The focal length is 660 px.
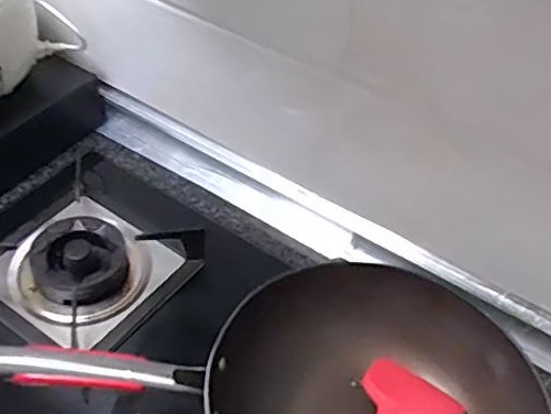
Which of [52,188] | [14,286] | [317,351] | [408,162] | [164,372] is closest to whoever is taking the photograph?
[164,372]

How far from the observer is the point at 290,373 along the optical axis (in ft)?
2.187

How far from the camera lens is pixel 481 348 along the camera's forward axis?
67.0cm

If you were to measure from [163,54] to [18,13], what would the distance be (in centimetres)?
23.6

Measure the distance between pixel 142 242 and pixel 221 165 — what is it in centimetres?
24.1

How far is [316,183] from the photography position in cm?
101.8

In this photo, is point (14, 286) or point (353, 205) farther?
point (353, 205)

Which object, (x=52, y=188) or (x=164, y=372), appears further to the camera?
(x=52, y=188)

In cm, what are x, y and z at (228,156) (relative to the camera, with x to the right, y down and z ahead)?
(-7.4, -7.6, 102.5)

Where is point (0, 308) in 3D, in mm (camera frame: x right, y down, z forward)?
(-335, 124, 784)

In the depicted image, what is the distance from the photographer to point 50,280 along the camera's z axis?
2.576ft

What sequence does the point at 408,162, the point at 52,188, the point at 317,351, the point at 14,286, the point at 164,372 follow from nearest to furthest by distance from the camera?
the point at 164,372, the point at 317,351, the point at 14,286, the point at 52,188, the point at 408,162

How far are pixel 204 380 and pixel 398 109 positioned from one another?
56.4 cm

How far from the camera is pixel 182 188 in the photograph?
962 mm

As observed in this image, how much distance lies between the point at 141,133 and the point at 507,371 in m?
0.653

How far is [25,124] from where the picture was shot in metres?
0.902

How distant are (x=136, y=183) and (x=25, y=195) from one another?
0.598 feet

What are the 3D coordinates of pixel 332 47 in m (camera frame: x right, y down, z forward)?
(0.077, -0.218, 0.938)

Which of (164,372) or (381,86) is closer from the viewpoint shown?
(164,372)

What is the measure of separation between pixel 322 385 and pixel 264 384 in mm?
62

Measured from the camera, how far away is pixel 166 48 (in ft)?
3.276

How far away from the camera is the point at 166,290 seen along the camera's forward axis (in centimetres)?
82.8

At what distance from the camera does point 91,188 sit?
3.321 ft
